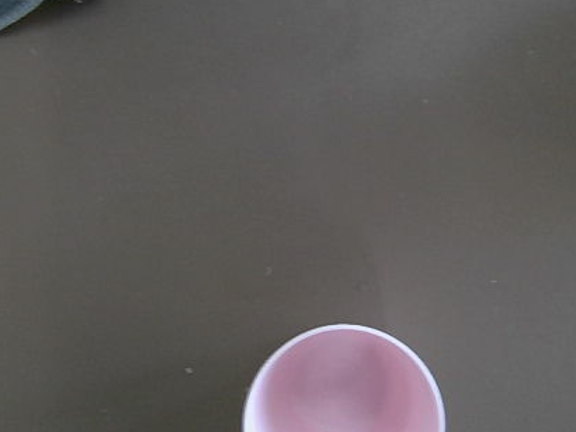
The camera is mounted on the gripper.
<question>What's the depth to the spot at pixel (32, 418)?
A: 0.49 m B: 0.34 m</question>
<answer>B</answer>
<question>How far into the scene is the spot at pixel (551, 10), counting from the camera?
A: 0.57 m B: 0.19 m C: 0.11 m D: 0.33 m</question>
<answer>D</answer>
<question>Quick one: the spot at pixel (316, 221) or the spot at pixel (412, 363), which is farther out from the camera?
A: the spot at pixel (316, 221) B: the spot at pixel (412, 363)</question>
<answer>A</answer>
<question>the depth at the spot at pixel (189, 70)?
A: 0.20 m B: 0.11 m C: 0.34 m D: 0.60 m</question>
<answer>C</answer>
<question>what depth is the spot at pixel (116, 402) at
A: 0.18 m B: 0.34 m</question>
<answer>B</answer>
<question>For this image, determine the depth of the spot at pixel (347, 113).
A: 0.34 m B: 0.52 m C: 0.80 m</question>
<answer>A</answer>
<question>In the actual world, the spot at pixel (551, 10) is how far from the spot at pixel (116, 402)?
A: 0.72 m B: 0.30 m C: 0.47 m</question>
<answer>B</answer>
